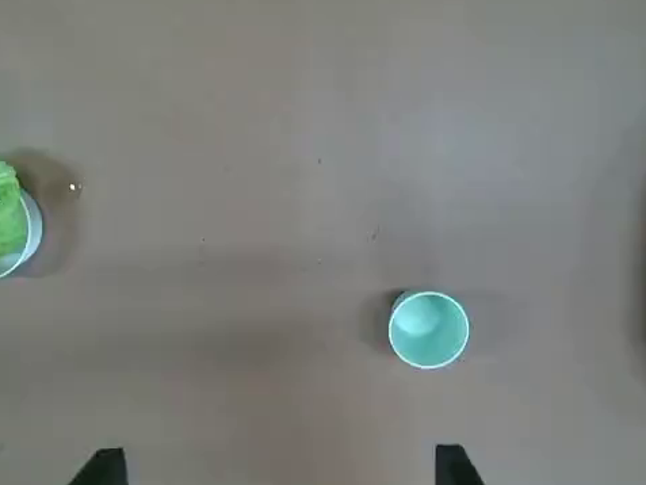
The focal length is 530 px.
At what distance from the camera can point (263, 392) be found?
1.994ft

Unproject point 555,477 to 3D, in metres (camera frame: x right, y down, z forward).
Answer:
(0.273, 0.276, 0.603)

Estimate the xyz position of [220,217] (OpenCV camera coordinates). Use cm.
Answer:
(-11.6, -2.8, 59.3)

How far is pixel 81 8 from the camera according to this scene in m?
0.580

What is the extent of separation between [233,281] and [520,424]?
1.217ft

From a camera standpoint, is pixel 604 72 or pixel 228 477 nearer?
pixel 604 72

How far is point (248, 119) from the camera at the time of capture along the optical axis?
584mm

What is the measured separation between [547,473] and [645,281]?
0.247m

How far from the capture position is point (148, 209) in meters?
0.595

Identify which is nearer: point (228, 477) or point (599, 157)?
point (599, 157)

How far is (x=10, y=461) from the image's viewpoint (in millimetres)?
626

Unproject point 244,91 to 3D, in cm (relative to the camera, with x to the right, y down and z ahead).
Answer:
(-8.6, -16.5, 58.1)

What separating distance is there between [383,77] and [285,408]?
1.280 ft

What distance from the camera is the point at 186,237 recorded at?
0.596 meters

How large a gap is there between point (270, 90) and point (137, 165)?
17.2 centimetres

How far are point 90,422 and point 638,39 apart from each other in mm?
751

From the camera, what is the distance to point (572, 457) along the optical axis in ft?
1.969

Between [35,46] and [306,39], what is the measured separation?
0.991ft

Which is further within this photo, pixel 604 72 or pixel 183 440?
pixel 183 440

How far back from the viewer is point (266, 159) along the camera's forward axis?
23.09 inches

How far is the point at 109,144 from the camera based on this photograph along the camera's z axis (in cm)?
59.1
